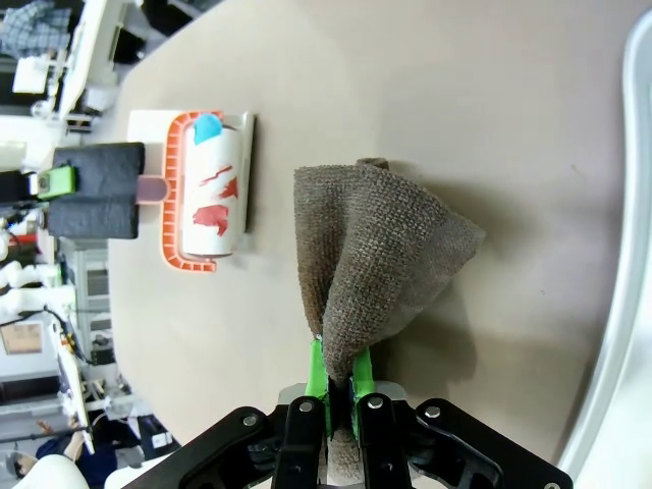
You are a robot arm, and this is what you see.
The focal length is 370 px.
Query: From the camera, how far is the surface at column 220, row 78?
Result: Around 35.5 cm.
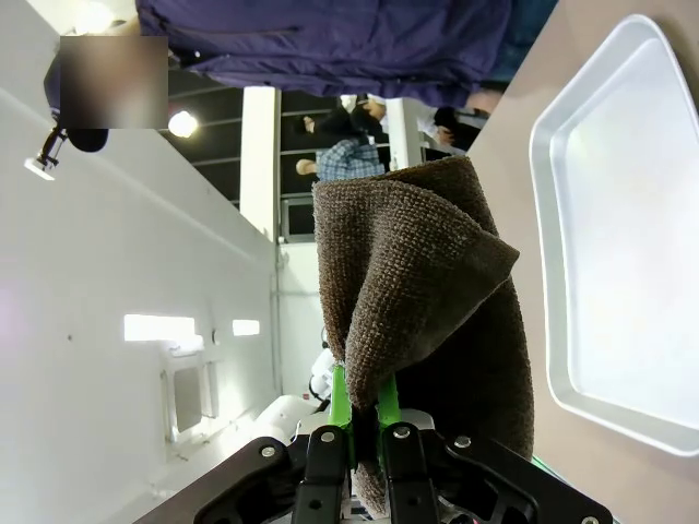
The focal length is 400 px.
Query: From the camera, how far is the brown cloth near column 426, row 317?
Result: Around 11.8 cm.
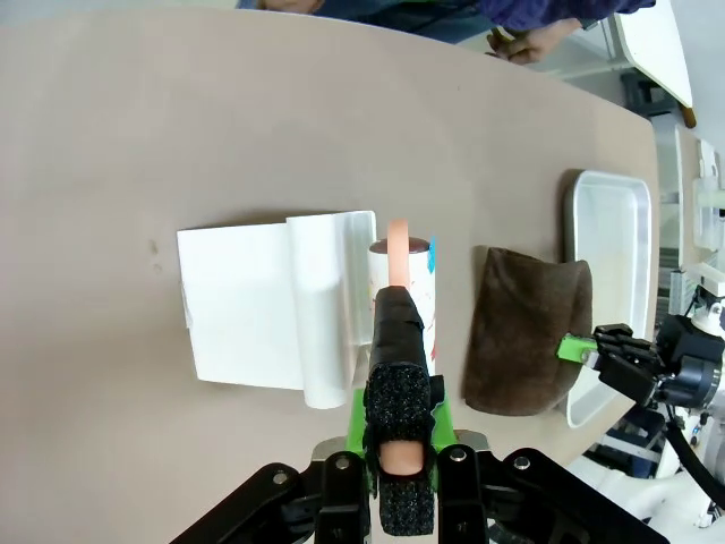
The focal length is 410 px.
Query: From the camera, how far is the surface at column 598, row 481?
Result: Around 67.8 cm.
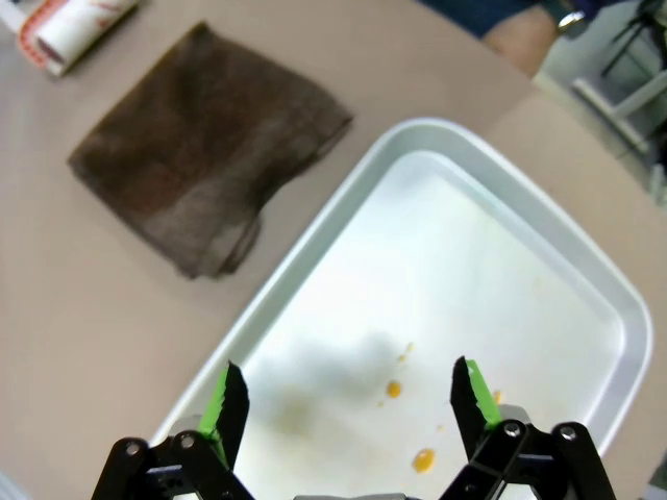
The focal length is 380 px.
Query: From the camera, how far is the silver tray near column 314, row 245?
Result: Around 23.9 cm.
